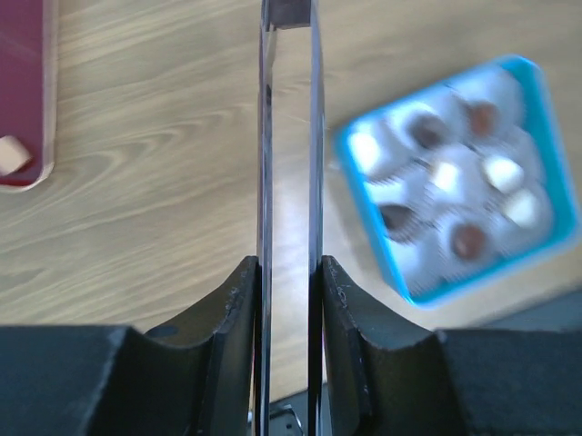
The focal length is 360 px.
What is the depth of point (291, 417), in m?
0.388
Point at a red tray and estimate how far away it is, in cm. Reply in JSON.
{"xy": [29, 22], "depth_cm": 31.6}
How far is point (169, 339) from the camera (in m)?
0.066
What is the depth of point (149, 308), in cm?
36.1
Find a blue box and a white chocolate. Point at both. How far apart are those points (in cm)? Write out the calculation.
Blue box: pixel (540, 123), depth ≈ 33.2 cm
White chocolate: pixel (15, 154), depth ≈ 31.9 cm
Offset across the image ≈ 48.7 cm
Depth offset = 33.2 - 31.9 = 1.3 cm
Total distance = sqrt(offset across the image^2 + depth offset^2) = sqrt(48.7^2 + 1.3^2) = 48.7 cm
